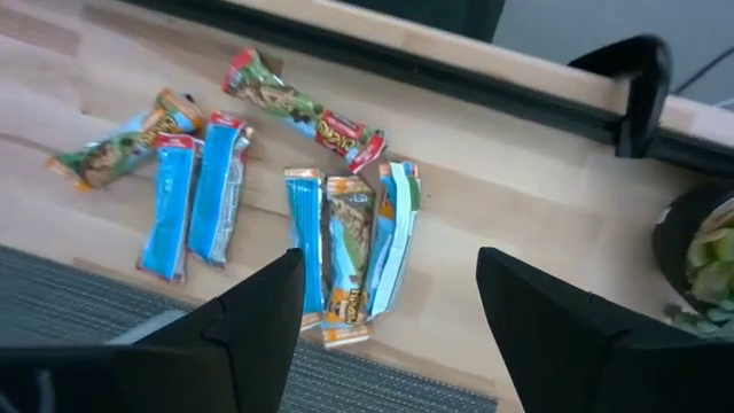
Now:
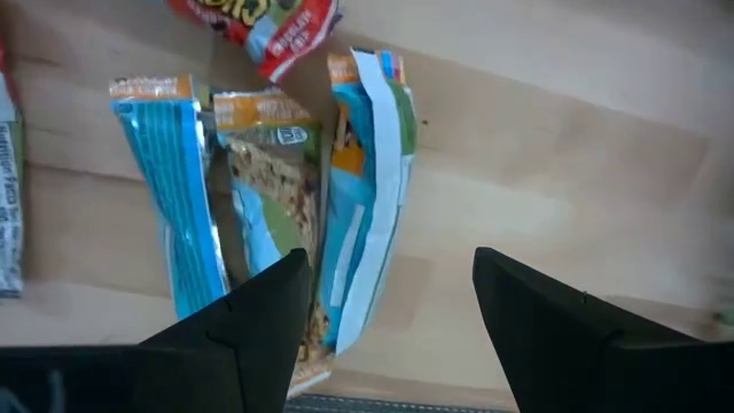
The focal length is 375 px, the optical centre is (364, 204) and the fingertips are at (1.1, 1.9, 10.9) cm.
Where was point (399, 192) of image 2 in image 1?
[409, 229]
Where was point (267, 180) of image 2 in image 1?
[347, 218]
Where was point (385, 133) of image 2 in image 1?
[403, 199]
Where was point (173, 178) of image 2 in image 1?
[306, 213]
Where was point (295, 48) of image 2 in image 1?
[365, 160]
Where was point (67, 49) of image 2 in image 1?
[268, 154]
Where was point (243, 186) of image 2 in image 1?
[335, 220]
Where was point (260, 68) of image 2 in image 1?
[350, 167]
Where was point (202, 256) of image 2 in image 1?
[312, 256]
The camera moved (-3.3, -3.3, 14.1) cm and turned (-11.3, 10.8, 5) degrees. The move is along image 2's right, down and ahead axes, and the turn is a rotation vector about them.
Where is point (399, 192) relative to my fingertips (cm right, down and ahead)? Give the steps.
In image 1: (409, 229)
Lens distortion: small
Without the rotation = (409, 229) rotated by (11.3, -10.8, -5) degrees = (337, 154)
Disparity in x = 337 - 399 = -62 px
Pixels from centre = 337 - 364 = -27 px
Depth = (focal length * move right - pixels from centre * move ahead) / disparity = (375 * (-3.3) - (-27) * 14.1) / (-62) = (-1237.5 - (-380.7)) / (-62) = -856.8 / (-62) = 13.8 cm
Right of the camera = (x - centre x) * depth / focal length = (399 - 364) * 13.8 / 375 = 1.3 cm
Down from the camera = (y - centre y) * depth / focal length = (192 - 204) * 13.8 / 375 = -0.4 cm
From the fingertips = (right, down, depth) - fingertips = (1.3, -0.4, 13.8) - (1.1, 1.9, 10.9) = (0.2, -2.3, 2.9) cm
If I closed now, would that point be between the fingertips? no
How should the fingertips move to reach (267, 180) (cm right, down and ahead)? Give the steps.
In image 1: (347, 218)
Lens distortion: small
Without the rotation = (347, 218) rotated by (11.3, -10.8, -5) degrees = (272, 147)
Disparity in y = 147 - 180 = -33 px
Pixels from centre = 147 - 204 = -57 px
Depth = (focal length * move down - pixels from centre * move ahead) / disparity = (375 * (-3.3) - (-57) * 14.1) / (-33) = (-1237.5 - (-803.7)) / (-33) = -433.8 / (-33) = 13.1 cm
Right of the camera = (x - centre x) * depth / focal length = (267 - 364) * 13.1 / 375 = -3.4 cm
Down from the camera = (y - centre y) * depth / focal length = (180 - 204) * 13.1 / 375 = -0.8 cm
From the fingertips = (right, down, depth) - fingertips = (-3.4, -0.8, 13.1) - (1.1, 1.9, 10.9) = (-4.5, -2.7, 2.2) cm
If I closed now, would that point be between the fingertips? no
